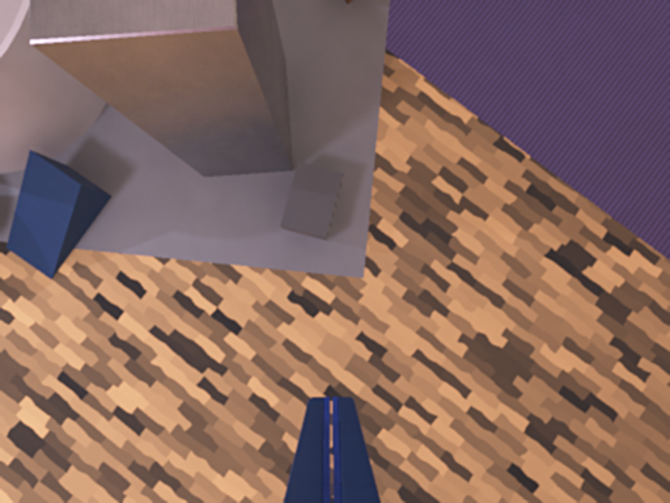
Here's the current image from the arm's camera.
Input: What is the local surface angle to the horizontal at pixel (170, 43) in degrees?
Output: 90
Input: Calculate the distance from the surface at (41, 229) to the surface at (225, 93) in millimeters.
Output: 226
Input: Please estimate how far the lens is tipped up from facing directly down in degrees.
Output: 4
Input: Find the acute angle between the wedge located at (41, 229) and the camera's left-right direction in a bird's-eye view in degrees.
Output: 56
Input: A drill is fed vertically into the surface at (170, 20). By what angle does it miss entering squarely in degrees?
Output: 0
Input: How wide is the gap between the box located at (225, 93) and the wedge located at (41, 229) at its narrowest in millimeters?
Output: 81
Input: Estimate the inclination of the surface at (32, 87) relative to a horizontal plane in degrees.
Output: 87
